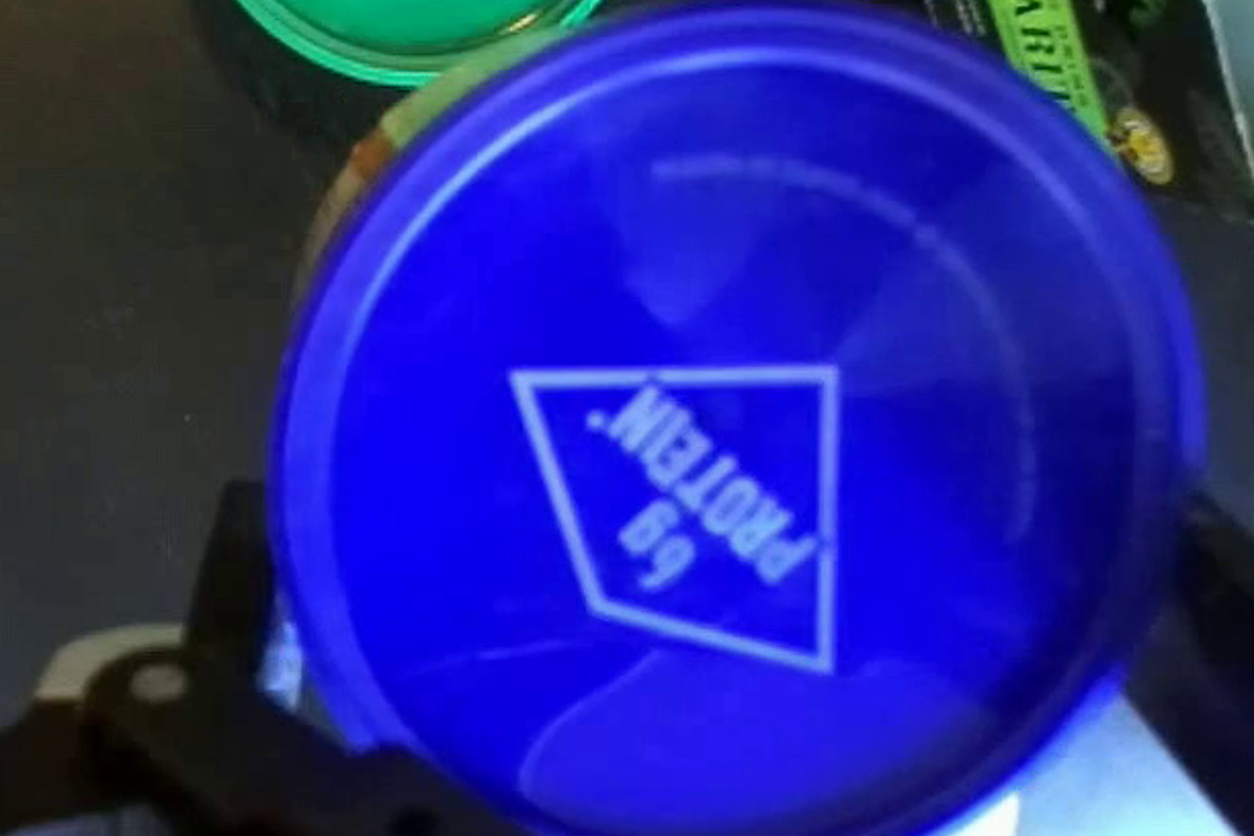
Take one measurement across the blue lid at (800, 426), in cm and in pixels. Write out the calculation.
Physical size: about 8.7 cm
Edges: (272, 454), (1199, 406)
Size in pixels = sqrt((1199 - 272)^2 + (454 - 406)^2) = 928 px
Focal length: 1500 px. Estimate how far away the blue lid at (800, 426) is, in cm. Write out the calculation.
Depth = focal length * physical size / size in pixels = 1500 * 8.7 / 928 = 14.1 cm
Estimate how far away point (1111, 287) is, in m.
0.140
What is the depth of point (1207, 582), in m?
0.138
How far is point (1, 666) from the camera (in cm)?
36.4
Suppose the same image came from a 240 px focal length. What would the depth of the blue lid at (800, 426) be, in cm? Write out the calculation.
Depth = focal length * physical size / size in pixels = 240 * 8.7 / 928 = 2.2 cm
